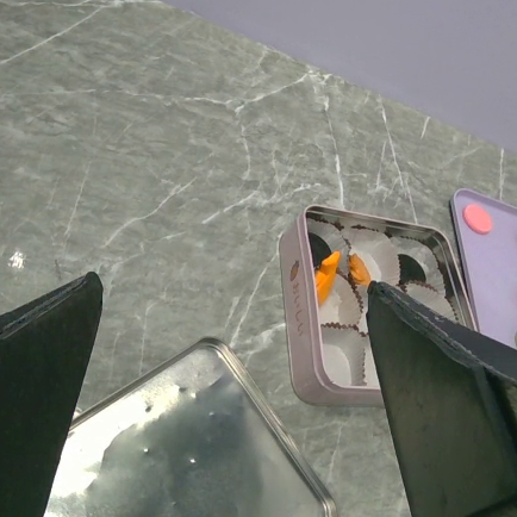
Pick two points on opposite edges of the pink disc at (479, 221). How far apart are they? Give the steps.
Real size ~ 4.4 cm
Edge pixels: (465, 207), (489, 230)
Size in the image = sqrt((489 - 465)**2 + (230 - 207)**2) = 33 px
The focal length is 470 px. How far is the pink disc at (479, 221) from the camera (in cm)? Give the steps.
Depth = focal length * real size / size in the image = 470 * 4.4 / 33 = 62.7 cm
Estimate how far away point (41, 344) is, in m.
0.108
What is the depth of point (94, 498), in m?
0.321
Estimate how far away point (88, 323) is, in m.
0.139
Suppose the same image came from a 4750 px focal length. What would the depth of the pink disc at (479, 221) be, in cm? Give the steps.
Depth = focal length * real size / size in the image = 4750 * 4.4 / 33 = 633.3 cm
